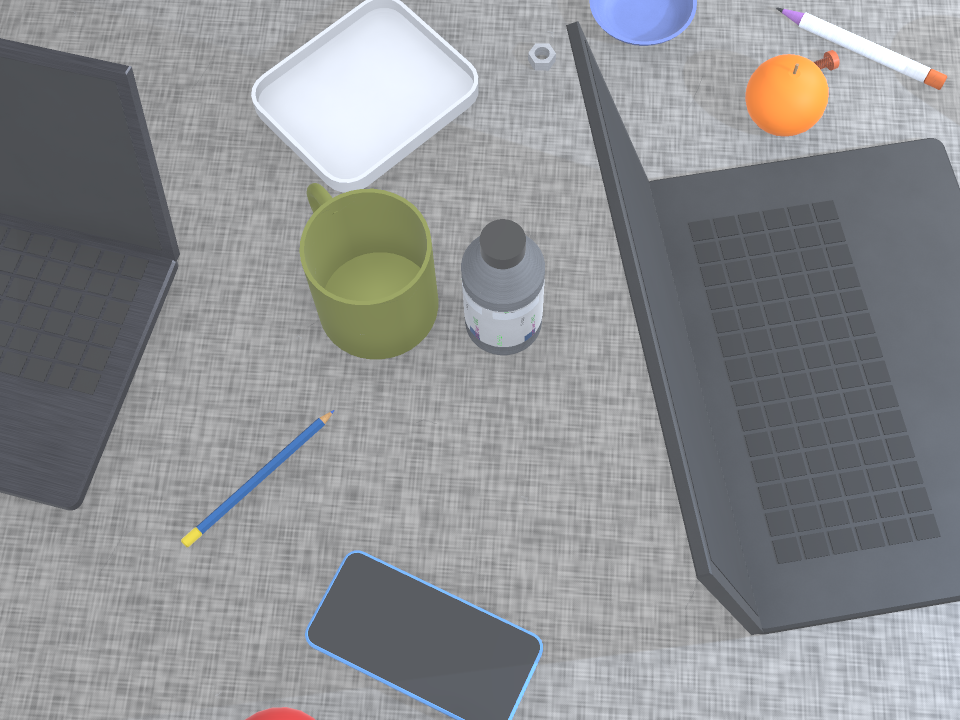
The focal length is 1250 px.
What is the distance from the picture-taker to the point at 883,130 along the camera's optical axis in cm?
97.6

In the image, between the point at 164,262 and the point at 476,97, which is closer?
the point at 164,262

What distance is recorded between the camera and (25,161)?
0.88m

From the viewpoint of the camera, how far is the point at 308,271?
2.739 feet

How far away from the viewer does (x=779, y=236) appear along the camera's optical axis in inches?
36.44

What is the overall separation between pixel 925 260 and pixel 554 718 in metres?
0.43

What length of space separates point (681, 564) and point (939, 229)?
323mm

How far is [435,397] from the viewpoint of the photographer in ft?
2.93

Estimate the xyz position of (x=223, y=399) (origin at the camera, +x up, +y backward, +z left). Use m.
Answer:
(-0.028, -0.897, 0.184)

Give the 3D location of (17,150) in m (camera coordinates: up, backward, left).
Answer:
(0.146, -0.871, 0.323)

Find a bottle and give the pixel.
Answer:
(503, 288)

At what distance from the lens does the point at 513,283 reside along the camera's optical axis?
820mm

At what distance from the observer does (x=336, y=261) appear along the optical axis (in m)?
0.92

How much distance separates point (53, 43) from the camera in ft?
3.37

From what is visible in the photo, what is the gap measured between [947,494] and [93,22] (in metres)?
0.76

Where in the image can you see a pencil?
(255, 480)

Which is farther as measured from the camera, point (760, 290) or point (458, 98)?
point (458, 98)

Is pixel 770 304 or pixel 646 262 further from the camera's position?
pixel 770 304

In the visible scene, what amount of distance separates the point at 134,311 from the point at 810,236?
50.1cm
